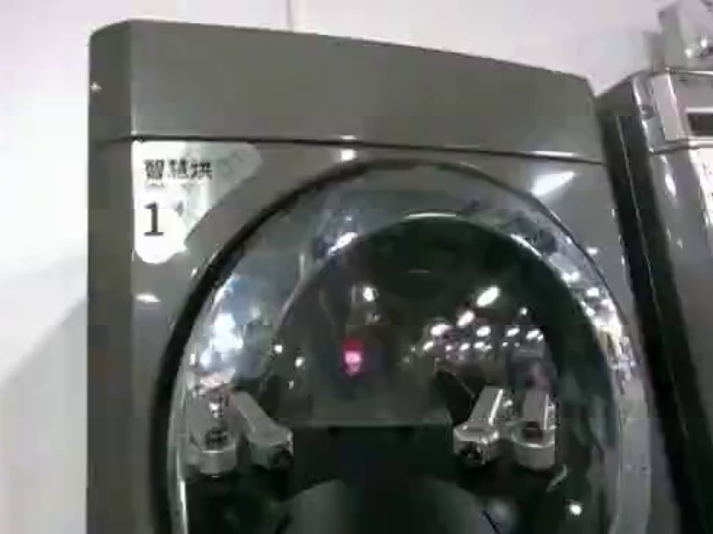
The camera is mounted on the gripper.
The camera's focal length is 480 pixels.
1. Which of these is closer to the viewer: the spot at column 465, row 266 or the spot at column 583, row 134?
The spot at column 465, row 266.
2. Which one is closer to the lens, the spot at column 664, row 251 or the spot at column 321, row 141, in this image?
The spot at column 321, row 141.
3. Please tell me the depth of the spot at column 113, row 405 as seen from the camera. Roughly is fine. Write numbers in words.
Forty-three centimetres.
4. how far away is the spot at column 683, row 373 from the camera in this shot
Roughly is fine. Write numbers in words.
Sixty-seven centimetres.
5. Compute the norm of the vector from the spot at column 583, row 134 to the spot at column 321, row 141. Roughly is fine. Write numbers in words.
Thirty-eight centimetres.
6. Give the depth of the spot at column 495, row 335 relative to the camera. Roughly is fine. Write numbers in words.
Fifty-seven centimetres.
